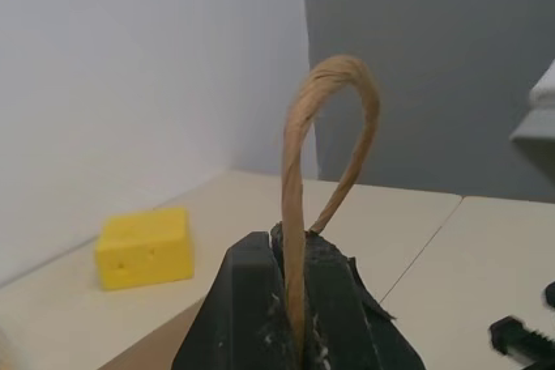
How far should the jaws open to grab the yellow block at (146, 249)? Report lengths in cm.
10.3 cm
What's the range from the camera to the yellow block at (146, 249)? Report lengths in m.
0.541 m
